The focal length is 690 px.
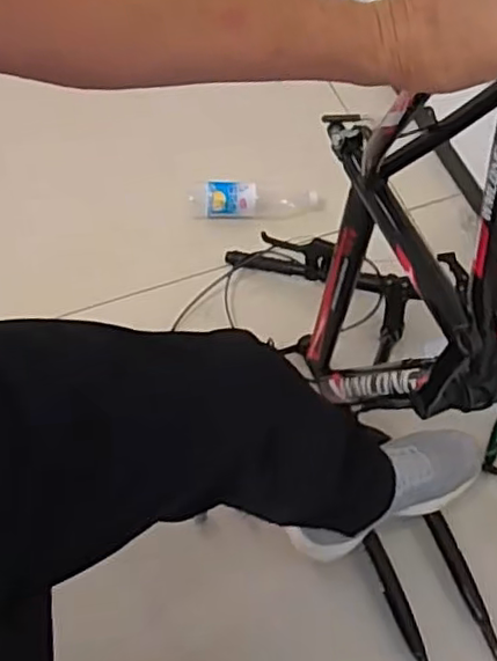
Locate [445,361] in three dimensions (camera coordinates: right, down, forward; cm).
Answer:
(15.0, 1.9, 54.4)

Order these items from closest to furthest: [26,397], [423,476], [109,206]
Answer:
[26,397] → [423,476] → [109,206]

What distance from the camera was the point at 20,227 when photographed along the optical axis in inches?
77.12

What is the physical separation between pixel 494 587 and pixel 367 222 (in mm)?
576

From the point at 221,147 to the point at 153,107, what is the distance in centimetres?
21.2

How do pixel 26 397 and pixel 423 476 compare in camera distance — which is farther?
pixel 423 476

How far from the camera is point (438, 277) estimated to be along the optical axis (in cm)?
72.0

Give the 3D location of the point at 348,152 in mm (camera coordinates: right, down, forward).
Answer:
(108, -198, 730)

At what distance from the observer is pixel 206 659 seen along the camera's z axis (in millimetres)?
967

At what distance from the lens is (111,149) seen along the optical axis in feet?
5.745

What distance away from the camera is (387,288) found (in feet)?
3.707

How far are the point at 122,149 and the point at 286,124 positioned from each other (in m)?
0.430

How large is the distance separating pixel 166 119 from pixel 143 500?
49.99 inches

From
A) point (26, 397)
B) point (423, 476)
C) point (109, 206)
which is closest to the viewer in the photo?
point (26, 397)

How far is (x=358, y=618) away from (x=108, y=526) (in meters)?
0.573

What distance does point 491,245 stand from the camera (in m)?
0.477

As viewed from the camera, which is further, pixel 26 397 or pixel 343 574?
pixel 343 574

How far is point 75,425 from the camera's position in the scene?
1.745ft

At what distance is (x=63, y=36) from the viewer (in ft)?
1.022

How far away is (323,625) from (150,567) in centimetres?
24.2

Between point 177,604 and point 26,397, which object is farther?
point 177,604

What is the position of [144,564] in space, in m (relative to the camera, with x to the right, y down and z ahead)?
(-0.139, 0.298, 1.000)

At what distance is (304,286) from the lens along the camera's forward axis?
3.819 feet
